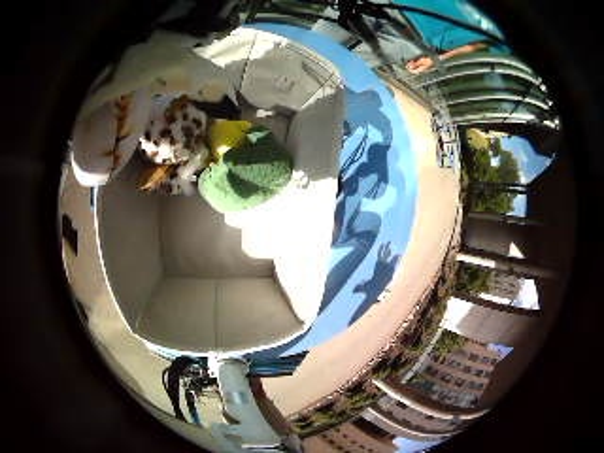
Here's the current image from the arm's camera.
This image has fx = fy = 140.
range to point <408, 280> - 2.643 meters.
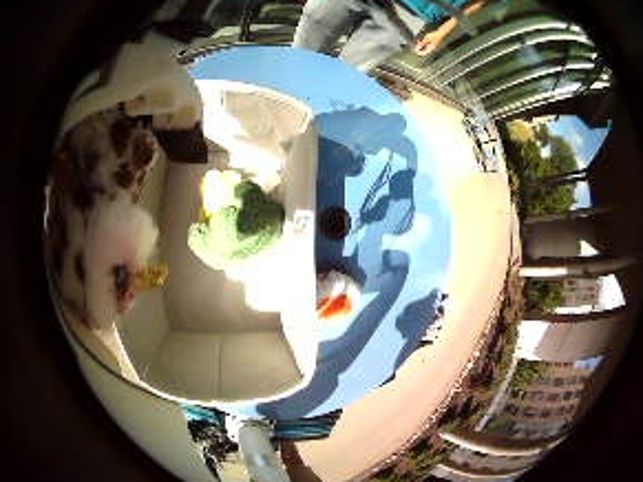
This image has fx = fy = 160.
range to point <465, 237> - 2.100 meters.
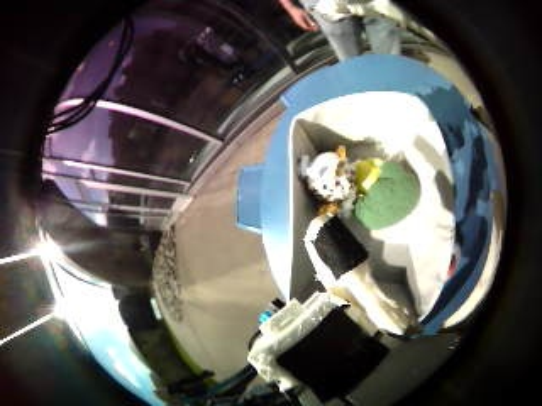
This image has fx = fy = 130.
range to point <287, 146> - 0.384 meters.
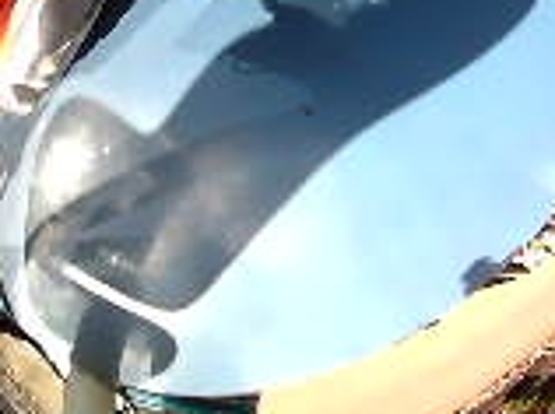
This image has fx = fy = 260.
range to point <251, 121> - 0.156 meters.
